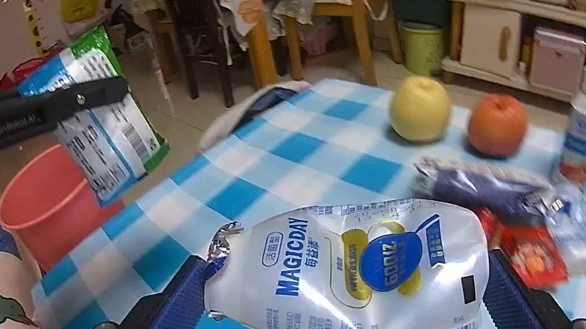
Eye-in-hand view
- Taking min over x of the image's centre point and the red apple at 496,130, which would be picked, the object or the centre?
(a) the object
(b) the centre
- (b)
- Would tapping the red apple at 496,130 from the right move it closer to the middle of the image?
(a) no
(b) yes
- (b)
